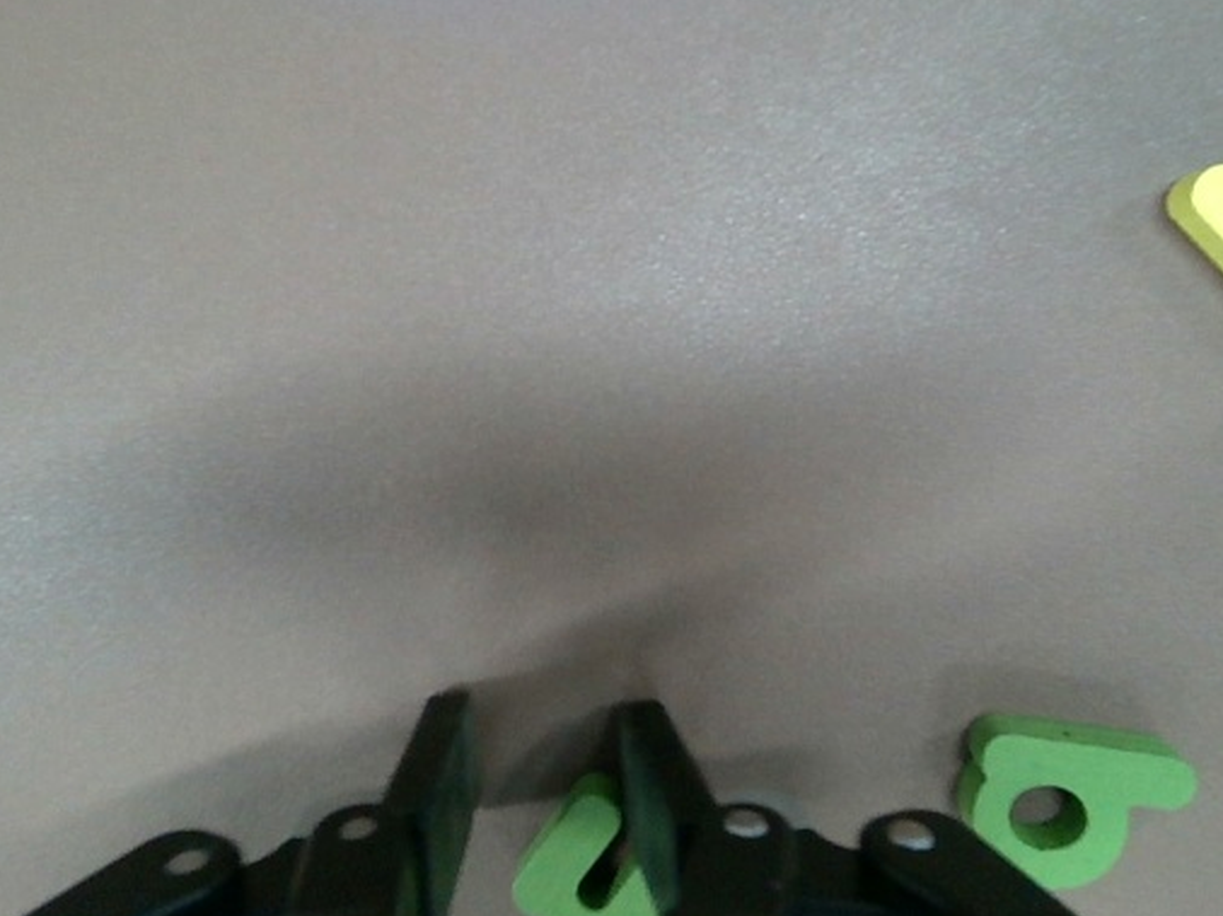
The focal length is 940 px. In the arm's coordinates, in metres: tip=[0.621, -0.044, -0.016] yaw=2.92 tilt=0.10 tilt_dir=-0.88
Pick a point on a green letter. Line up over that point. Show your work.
Green letter: at (590, 880)
Going straight down, the gripper lands at: (552, 750)
Error right in the picture ≈ 0.009 m
Error up in the picture ≈ -0.015 m
Picture right, in the arm's axes = (cos(yaw), sin(yaw)) = (cos(2.92), sin(2.92)) = (-0.976, 0.220)
Picture up, in the arm's axes = (-sin(yaw), cos(yaw)) = (-0.220, -0.976)
Move = error right × picture right + error up × picture up = 0.009 × (-0.976, 0.220) + (-0.015) × (-0.220, -0.976) = (-0.005, 0.017) m
Target = tip + move = (0.621, -0.044) + (-0.005, 0.017) = (0.616, -0.027) m
Distance to move = √((-0.005)² + 0.017²) = 0.018 m
Lined up already (within 0.02 m)? 0.018 < 0.02, so yes
